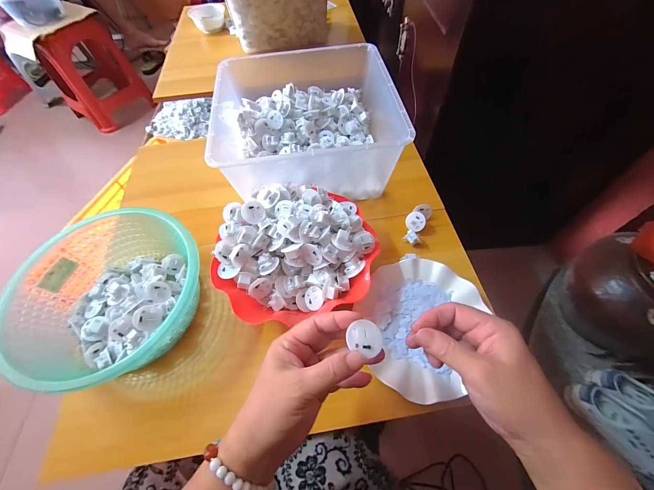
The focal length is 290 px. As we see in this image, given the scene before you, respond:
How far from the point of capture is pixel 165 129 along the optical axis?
4.011 ft

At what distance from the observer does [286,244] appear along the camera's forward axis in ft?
1.292

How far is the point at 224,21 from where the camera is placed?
0.935m

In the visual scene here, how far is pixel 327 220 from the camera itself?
1.277 ft

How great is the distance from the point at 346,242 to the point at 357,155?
0.789ft

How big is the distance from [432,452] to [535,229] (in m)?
0.964

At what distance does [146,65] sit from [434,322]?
228.6cm

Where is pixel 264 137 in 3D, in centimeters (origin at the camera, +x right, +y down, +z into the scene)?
(-11.7, -20.4, 54.0)

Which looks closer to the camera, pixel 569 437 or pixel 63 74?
pixel 569 437

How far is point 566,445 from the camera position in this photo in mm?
203

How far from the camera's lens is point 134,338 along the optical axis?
36.9 centimetres

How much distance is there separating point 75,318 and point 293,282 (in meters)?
0.315

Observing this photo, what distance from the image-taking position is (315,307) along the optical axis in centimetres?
39.3

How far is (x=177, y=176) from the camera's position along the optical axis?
0.774m

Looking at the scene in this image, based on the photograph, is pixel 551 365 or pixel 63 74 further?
pixel 63 74

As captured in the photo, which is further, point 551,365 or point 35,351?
point 551,365

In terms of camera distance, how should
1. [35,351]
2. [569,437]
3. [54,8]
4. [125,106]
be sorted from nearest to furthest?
[569,437] < [35,351] < [54,8] < [125,106]

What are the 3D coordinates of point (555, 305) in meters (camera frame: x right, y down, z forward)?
(0.668, 0.176, 0.836)

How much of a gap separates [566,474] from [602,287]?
0.661 meters

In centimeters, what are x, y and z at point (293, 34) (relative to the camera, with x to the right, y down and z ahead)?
(-9.5, -59.1, 80.3)

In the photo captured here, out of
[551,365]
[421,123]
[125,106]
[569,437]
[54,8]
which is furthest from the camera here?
[125,106]

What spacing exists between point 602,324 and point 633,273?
137 mm

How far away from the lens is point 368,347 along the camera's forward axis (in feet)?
0.814
